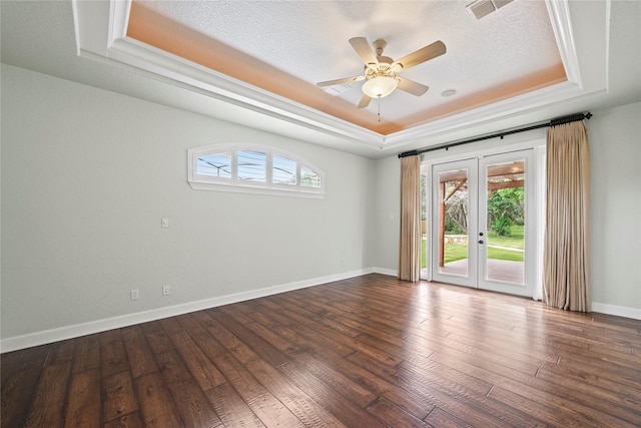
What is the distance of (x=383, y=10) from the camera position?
2254 mm

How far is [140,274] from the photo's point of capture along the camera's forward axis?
127 inches

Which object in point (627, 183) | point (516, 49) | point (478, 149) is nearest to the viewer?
point (516, 49)

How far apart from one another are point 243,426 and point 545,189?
515 centimetres

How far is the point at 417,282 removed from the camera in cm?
541

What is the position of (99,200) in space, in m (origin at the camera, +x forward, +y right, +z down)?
(2.99, -2.59, -0.15)

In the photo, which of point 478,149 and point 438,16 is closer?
point 438,16

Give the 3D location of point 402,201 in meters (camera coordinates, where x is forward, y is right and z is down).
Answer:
(5.74, 1.84, -0.27)

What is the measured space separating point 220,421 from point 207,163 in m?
3.20

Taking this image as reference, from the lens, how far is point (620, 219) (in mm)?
3473

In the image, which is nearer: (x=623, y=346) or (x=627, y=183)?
(x=623, y=346)

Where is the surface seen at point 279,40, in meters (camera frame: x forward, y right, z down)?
(2.66, -0.42, -1.81)

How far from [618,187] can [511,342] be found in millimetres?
2792

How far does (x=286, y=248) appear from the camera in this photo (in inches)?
185

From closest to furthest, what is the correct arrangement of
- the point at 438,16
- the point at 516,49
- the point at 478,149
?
the point at 438,16 → the point at 516,49 → the point at 478,149

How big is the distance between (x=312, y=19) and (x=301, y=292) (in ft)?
12.9

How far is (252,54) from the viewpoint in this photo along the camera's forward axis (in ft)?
9.52

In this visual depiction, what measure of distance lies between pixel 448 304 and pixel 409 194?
8.11 ft

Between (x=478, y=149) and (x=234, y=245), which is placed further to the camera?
(x=478, y=149)

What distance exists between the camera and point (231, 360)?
2.35 metres

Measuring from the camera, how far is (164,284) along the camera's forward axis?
11.2ft

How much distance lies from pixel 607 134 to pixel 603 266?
1.84 metres

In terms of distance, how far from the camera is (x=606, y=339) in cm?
276
